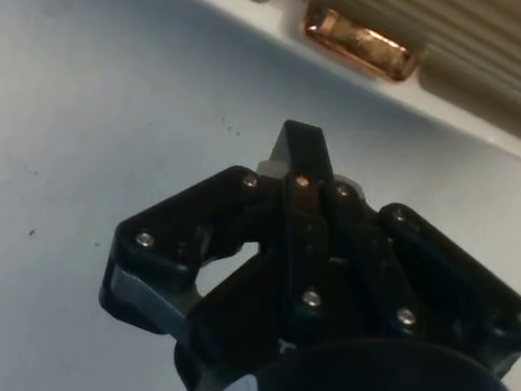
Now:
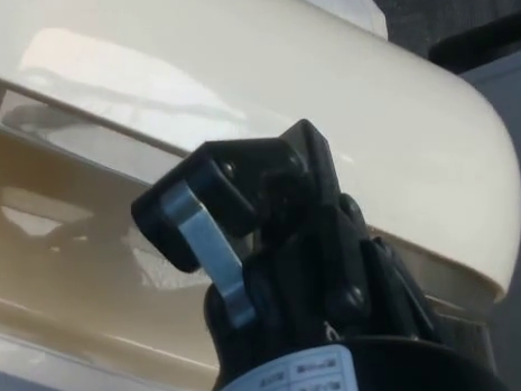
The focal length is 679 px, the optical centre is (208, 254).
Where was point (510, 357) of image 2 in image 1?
out of view
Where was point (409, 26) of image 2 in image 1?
out of view
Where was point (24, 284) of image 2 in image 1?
out of view
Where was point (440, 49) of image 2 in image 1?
out of view
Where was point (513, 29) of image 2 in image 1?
out of view
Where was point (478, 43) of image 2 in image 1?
out of view
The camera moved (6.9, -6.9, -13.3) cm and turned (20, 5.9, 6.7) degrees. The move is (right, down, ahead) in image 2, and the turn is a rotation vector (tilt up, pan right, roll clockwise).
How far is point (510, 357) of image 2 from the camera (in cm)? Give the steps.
Match in image 1: out of view, so can't triangulate
Estimated depth: about 132.9 cm
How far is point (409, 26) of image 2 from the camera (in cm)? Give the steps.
Match in image 1: out of view, so can't triangulate
Estimated depth: about 153.3 cm
